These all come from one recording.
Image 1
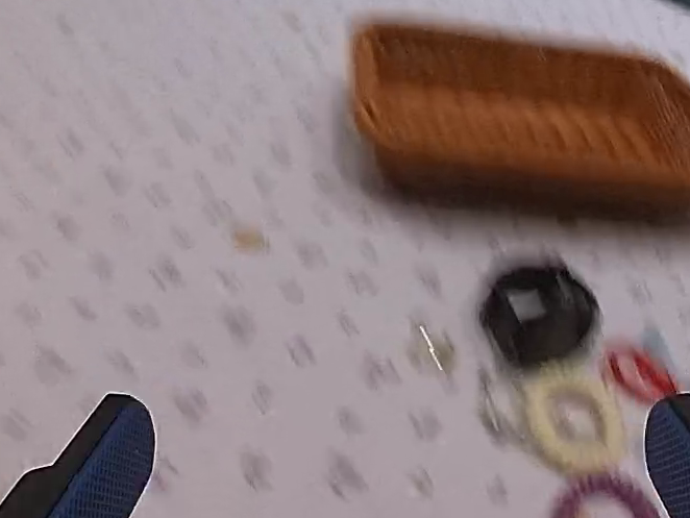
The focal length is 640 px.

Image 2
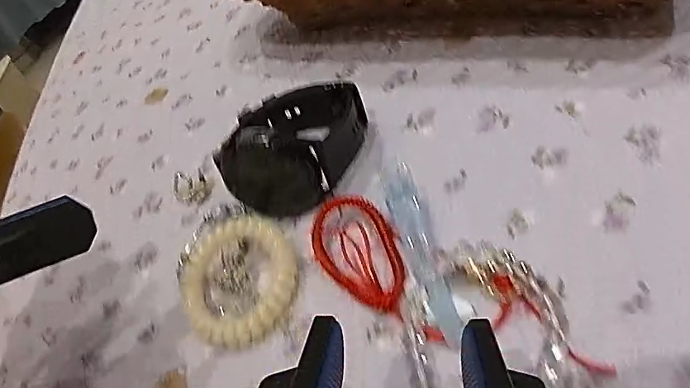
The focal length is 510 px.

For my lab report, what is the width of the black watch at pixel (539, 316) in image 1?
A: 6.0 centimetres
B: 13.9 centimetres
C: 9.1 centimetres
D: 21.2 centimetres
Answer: A
